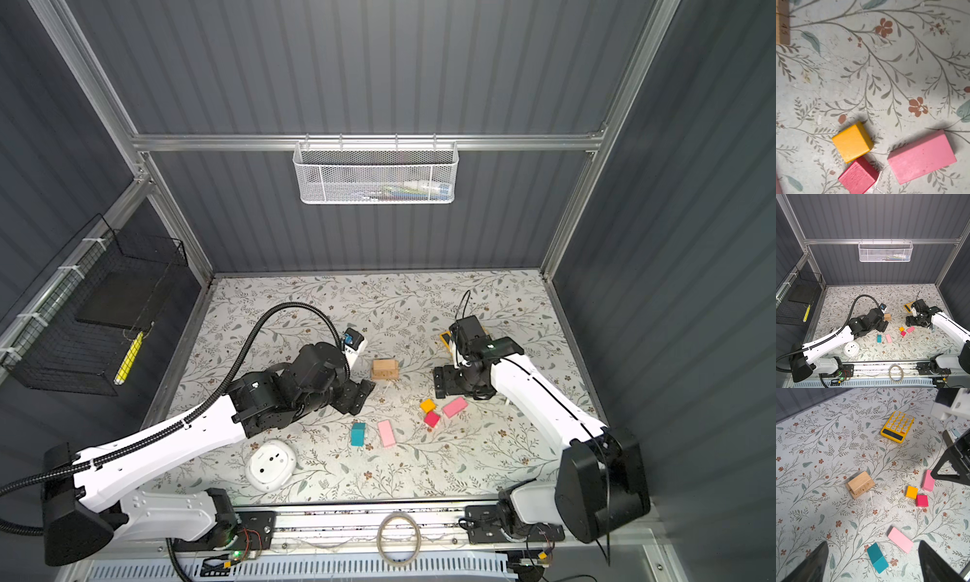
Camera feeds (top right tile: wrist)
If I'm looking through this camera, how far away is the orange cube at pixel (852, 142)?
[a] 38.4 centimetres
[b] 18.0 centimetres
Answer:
b
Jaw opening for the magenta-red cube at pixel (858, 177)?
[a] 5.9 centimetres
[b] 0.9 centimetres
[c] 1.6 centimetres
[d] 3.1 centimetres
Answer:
d
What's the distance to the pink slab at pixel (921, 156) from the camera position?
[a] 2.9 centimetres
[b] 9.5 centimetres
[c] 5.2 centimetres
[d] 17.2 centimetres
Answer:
d
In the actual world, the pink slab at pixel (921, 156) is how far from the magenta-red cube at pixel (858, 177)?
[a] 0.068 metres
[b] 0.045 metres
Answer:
a
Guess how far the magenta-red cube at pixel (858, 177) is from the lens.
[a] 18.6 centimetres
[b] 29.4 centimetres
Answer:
a
